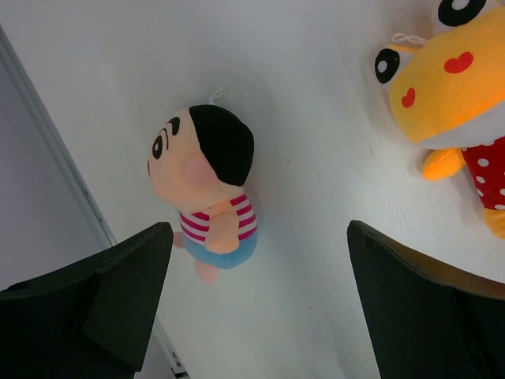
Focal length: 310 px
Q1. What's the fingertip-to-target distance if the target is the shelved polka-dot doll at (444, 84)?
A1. About 6.9 in

